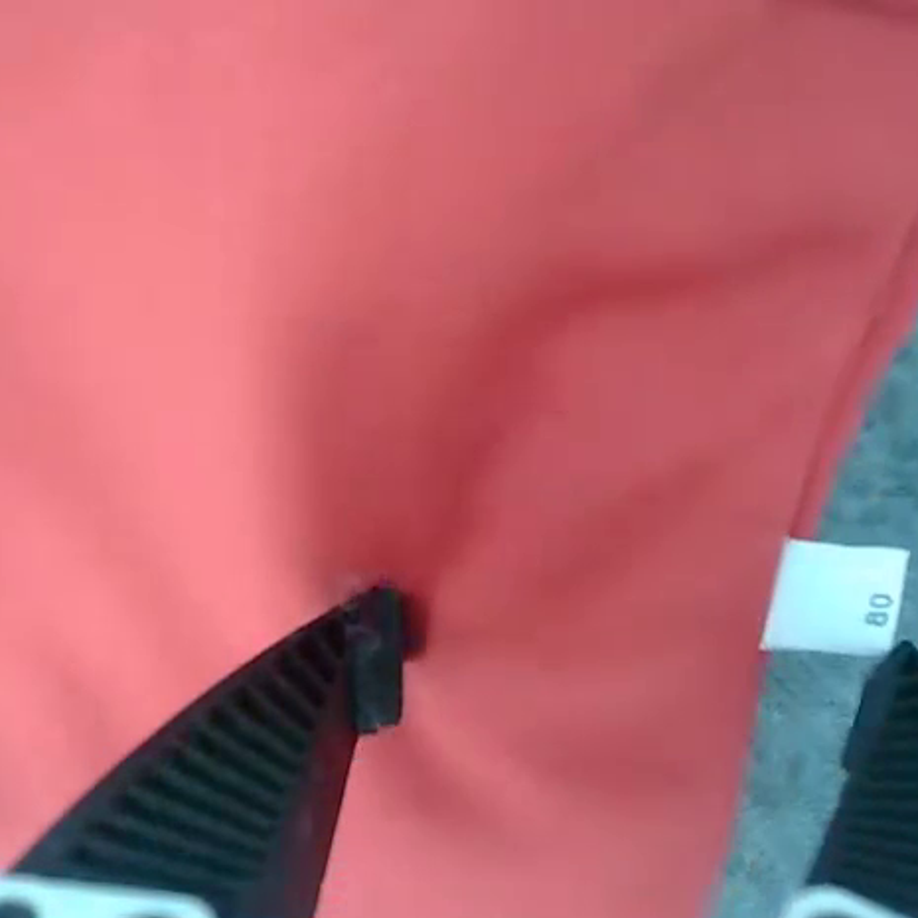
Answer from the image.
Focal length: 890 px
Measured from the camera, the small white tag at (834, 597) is 13.2 centimeters away.
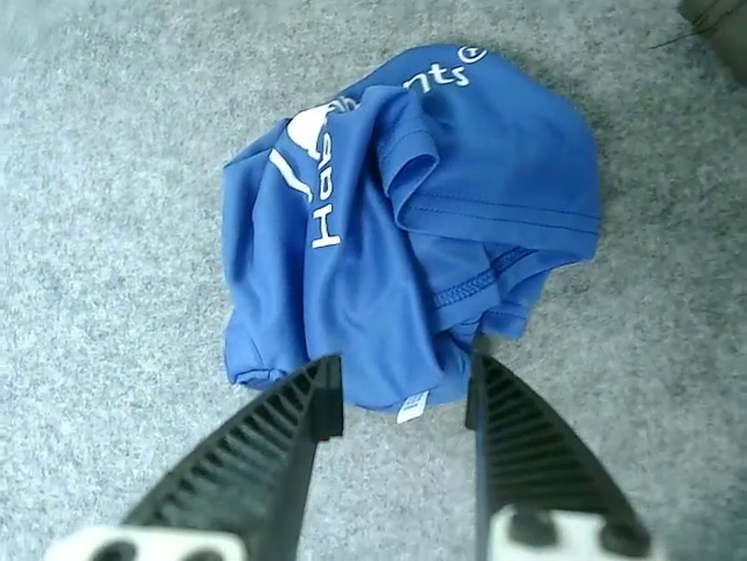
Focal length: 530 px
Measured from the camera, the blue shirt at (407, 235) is 23.2 centimeters away.
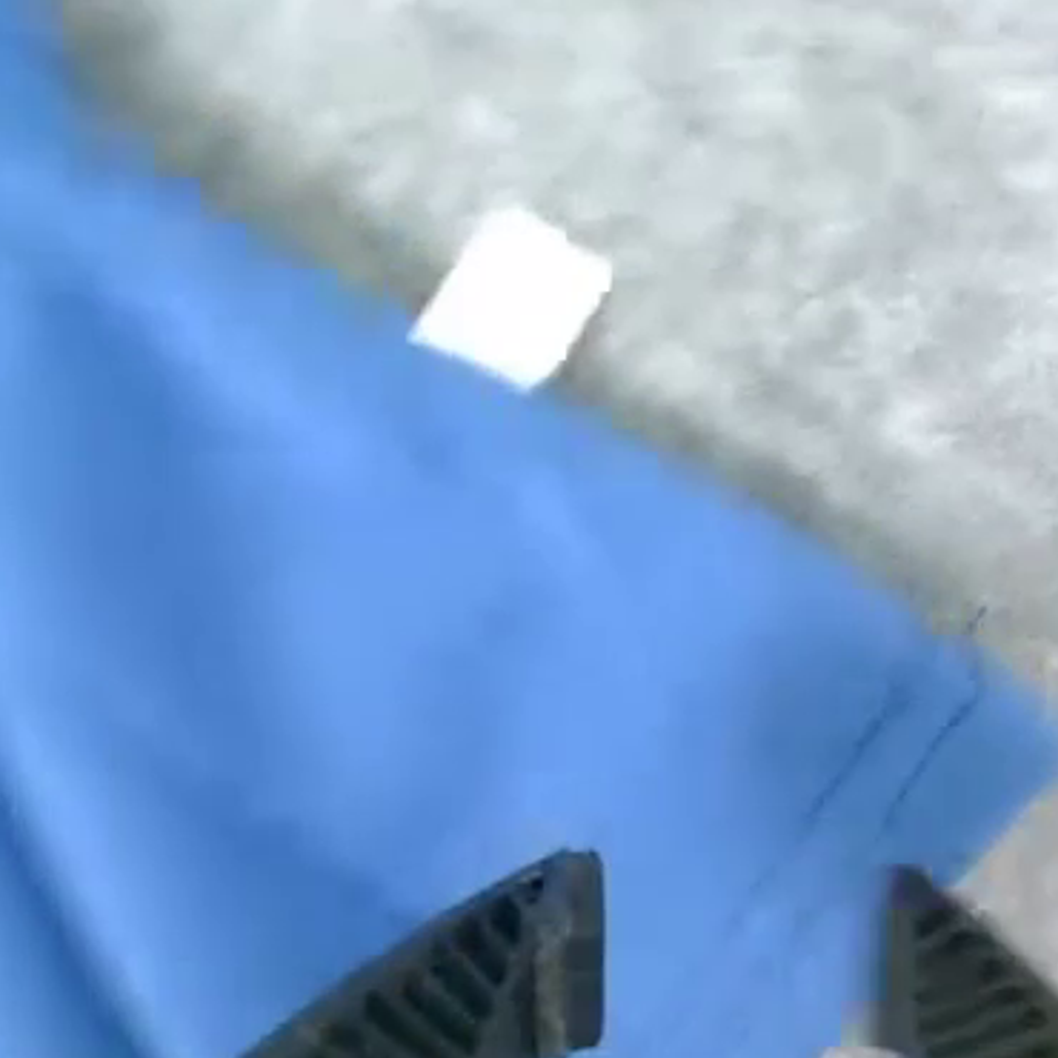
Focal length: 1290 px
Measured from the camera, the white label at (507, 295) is 14.1 centimeters away.
